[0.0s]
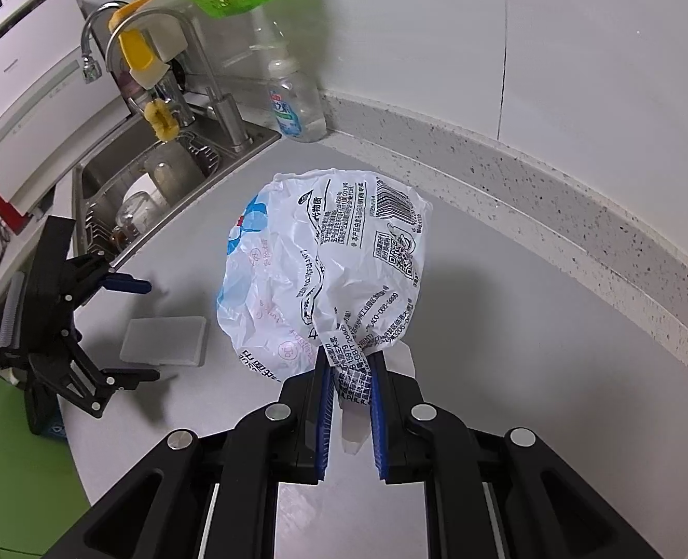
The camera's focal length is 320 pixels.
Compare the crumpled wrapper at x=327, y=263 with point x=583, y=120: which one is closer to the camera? Comparing the crumpled wrapper at x=327, y=263 with point x=583, y=120, the nearer to the camera is the crumpled wrapper at x=327, y=263.
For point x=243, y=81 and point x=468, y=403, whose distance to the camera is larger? Comparing how far point x=243, y=81 and point x=468, y=403 are from the camera, the farther is point x=243, y=81.
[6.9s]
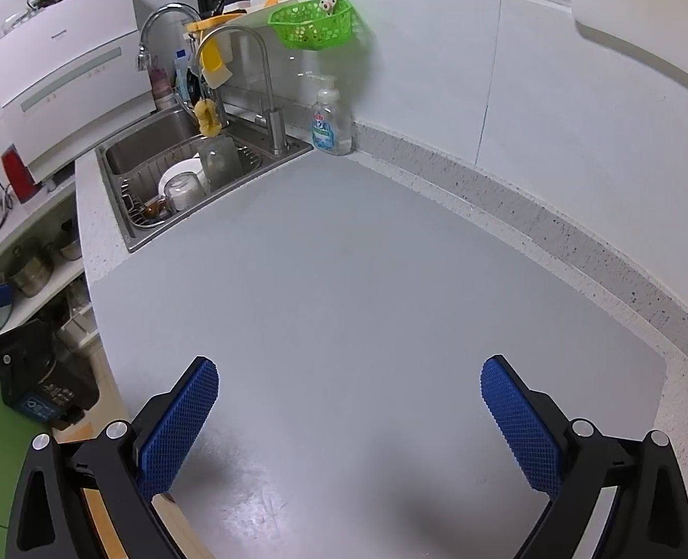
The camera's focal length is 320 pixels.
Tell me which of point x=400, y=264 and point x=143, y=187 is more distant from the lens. Comparing how far point x=400, y=264 and point x=143, y=187 are from the camera, the farther is point x=143, y=187.
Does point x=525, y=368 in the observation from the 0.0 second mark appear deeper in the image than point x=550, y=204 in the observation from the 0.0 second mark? No.
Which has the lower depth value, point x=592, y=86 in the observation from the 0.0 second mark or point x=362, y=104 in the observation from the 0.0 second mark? Comparing point x=592, y=86 in the observation from the 0.0 second mark with point x=362, y=104 in the observation from the 0.0 second mark, the nearer to the camera is point x=592, y=86 in the observation from the 0.0 second mark.
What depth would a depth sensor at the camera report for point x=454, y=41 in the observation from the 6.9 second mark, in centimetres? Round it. Measured from the camera, point x=454, y=41 in the observation from the 6.9 second mark is 32 cm away.
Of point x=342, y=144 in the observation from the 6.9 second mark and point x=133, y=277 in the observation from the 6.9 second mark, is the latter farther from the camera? No.
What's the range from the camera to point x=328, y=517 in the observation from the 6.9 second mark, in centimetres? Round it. Point x=328, y=517 in the observation from the 6.9 second mark lies at roughly 21 cm from the camera.
